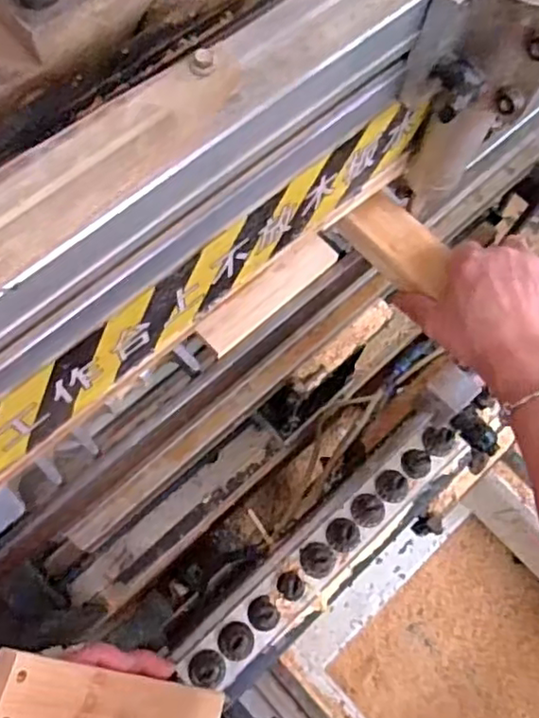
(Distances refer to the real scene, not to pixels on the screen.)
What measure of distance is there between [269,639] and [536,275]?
1.176 feet

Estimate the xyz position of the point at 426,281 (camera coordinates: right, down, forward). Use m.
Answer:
(0.119, -0.058, 0.478)

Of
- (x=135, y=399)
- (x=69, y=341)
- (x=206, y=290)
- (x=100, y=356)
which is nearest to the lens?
(x=69, y=341)

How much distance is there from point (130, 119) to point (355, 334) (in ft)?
1.529

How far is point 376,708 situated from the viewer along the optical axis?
1.214m

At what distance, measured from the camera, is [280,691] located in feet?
3.268

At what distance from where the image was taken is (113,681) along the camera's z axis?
352 mm

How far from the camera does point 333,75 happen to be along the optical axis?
303 millimetres

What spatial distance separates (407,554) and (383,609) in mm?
124

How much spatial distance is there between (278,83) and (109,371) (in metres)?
0.182

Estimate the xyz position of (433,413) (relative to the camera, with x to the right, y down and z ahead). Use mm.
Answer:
(125, 42, 481)

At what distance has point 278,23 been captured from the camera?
278 mm

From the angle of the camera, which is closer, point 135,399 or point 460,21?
point 460,21

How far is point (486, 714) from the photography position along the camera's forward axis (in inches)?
47.71

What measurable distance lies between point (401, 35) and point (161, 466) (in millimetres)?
411

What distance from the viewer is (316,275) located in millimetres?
507

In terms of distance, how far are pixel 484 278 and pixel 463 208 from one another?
31.7cm

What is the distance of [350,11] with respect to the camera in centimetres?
28.9

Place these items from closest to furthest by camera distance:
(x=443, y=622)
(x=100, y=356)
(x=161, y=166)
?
(x=161, y=166) → (x=100, y=356) → (x=443, y=622)

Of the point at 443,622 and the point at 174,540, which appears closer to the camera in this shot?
the point at 174,540

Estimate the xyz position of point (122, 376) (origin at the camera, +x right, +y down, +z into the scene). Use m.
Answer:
(-0.090, 0.010, 0.383)

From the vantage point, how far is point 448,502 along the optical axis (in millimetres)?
625

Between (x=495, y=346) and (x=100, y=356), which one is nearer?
(x=100, y=356)
